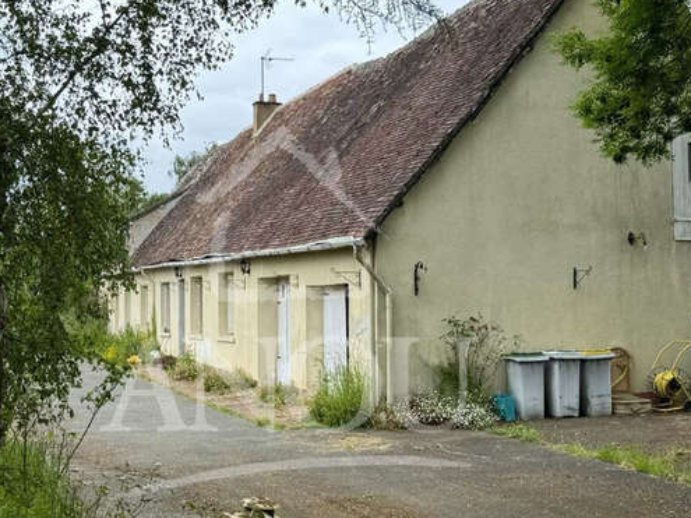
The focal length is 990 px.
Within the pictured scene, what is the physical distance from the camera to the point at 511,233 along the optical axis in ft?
48.3

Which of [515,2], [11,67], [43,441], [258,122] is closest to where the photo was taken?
[11,67]

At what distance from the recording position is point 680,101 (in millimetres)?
9903

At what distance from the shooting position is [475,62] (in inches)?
615

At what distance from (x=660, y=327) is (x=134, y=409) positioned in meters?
8.29

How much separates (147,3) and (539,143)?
34.2 feet

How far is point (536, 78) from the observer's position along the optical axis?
14.9 metres

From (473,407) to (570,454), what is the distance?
7.87 ft

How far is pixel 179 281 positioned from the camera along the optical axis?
21.9m

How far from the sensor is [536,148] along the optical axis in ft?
49.1

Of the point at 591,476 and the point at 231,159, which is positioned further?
the point at 231,159

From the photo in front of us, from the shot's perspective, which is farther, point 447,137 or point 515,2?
point 515,2

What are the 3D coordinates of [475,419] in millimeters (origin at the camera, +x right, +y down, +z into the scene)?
(1694, 2132, 13327)

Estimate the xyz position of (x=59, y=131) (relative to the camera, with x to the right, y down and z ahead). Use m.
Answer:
(-1.59, -0.70, 5.33)

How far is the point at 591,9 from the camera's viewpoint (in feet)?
50.9

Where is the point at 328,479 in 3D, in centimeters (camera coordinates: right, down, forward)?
(-17, 211, 947)

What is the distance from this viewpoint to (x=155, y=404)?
51.3ft

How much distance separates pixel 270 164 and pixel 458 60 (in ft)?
21.0

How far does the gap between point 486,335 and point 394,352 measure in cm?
149

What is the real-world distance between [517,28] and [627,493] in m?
8.42

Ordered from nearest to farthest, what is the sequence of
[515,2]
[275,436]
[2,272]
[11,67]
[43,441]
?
[11,67], [2,272], [43,441], [275,436], [515,2]

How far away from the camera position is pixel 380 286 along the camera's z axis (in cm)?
1348

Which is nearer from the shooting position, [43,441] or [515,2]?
[43,441]
